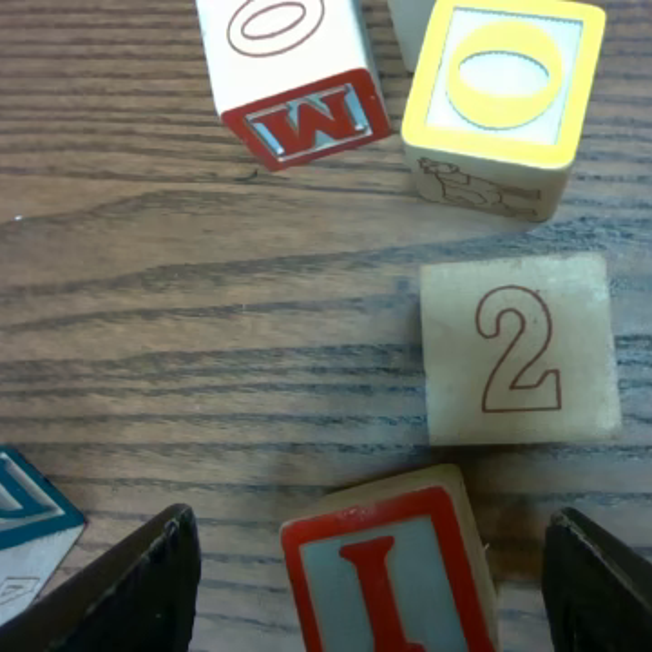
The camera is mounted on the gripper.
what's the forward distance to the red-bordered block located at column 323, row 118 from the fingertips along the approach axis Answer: 5.5cm
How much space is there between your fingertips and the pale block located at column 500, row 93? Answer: 7.8cm
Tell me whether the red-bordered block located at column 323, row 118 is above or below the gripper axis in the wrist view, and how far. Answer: up by 5.9cm
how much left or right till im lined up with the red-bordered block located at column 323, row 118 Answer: left by 0.9cm
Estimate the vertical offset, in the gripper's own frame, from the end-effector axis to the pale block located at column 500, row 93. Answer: up by 6.5cm
